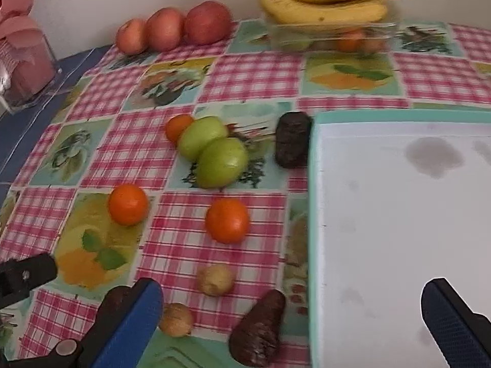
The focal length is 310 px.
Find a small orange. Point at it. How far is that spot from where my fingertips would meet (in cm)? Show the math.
Where the fingertips would meet: pixel (292, 278), depth ≈ 12.9 cm
Small orange: pixel (178, 128), depth ≈ 30.0 cm
Ahead = object depth - fingertip depth = 30.0 - 12.9 = 17.1 cm
Right of the fingertips ≈ -11.5 cm
Down from the fingertips ≈ -10.2 cm
Distance = sqrt(ahead^2 + right^2 + down^2) = sqrt(17.1^2 + (-11.5)^2 + (-10.2)^2) = 23.0 cm
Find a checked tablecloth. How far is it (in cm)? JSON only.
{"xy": [241, 77], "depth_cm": 37.3}
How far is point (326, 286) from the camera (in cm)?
21.6
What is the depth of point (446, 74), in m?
0.343
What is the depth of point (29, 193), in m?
0.312
